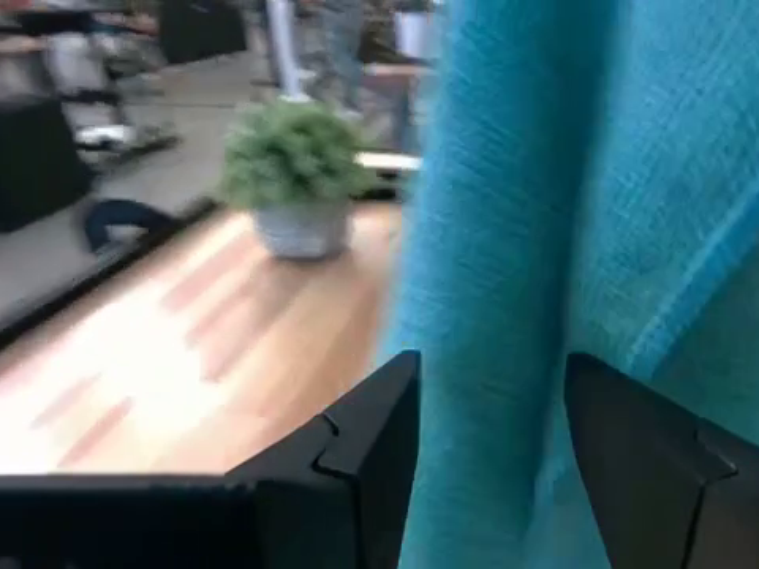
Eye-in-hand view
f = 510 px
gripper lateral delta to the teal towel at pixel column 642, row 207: Right 2.5 cm.
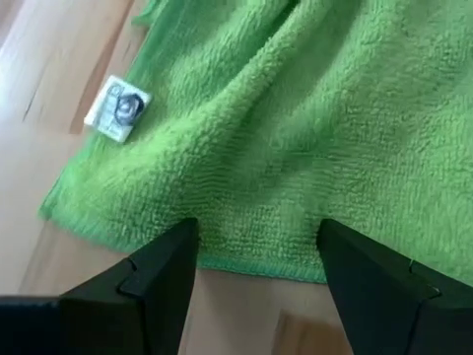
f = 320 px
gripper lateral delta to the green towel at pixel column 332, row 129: Right 2.7 cm.
